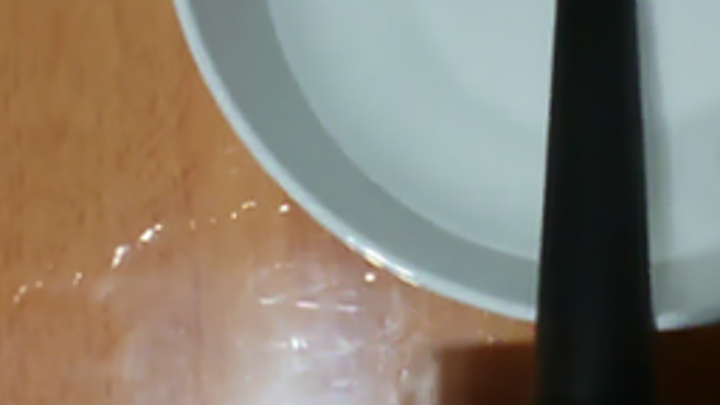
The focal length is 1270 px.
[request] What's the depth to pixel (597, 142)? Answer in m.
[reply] Its depth is about 0.241 m.
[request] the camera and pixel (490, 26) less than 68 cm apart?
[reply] Yes.
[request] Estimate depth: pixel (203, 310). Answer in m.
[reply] That's 0.322 m.
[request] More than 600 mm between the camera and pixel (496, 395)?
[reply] No.
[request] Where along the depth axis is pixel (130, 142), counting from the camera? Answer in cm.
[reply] Estimated at 32.8 cm.
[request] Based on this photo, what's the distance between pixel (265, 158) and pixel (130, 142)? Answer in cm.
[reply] Around 9.7 cm, point to point.
